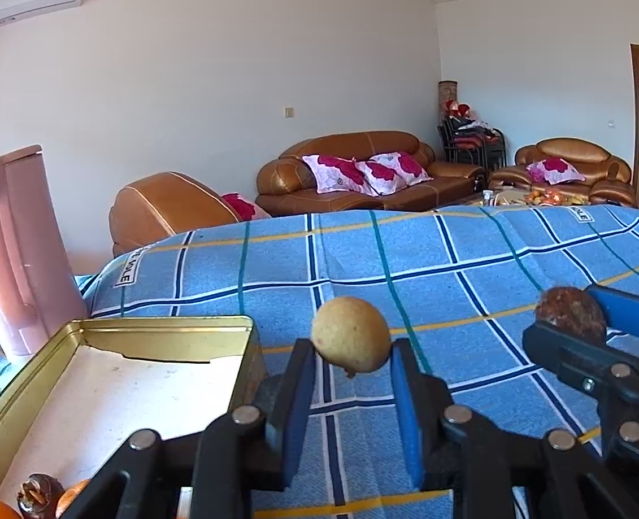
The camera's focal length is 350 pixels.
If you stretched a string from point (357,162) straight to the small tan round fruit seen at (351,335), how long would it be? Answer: Around 269.2 centimetres.
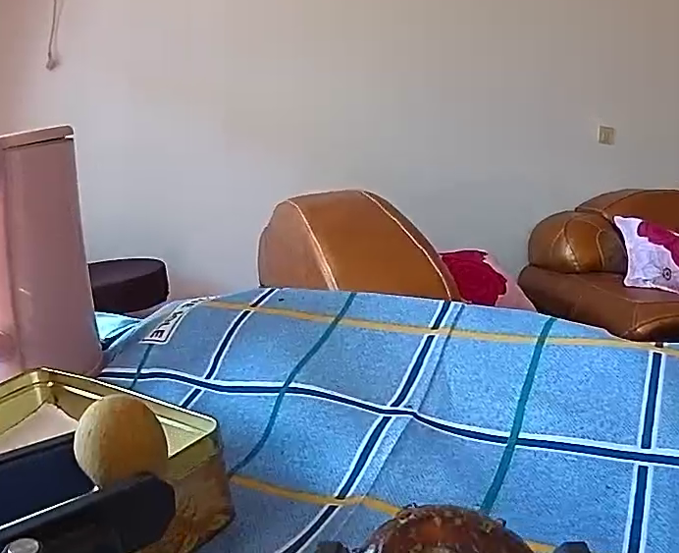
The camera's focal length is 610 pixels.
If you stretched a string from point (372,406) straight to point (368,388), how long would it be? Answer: Around 2.0 centimetres.
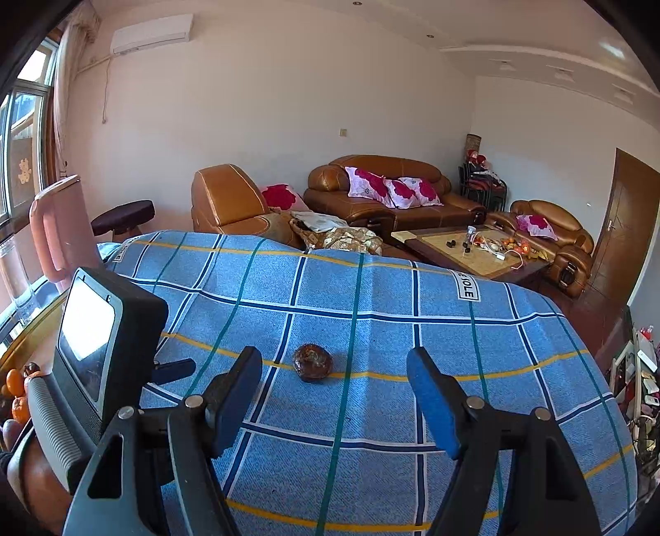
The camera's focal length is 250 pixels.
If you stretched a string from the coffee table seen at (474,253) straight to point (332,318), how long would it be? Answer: Around 144.1 centimetres.
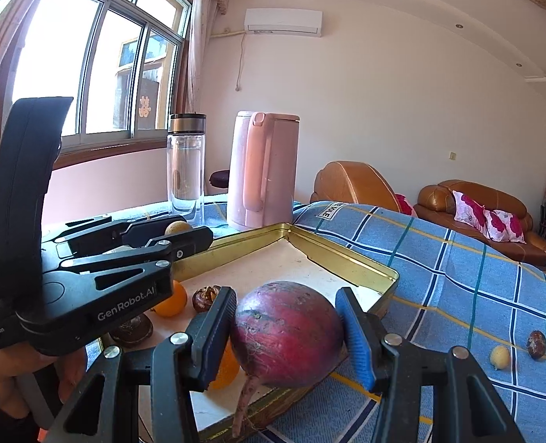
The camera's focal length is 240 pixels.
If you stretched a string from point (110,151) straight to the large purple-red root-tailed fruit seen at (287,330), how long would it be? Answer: Around 153.6 centimetres.
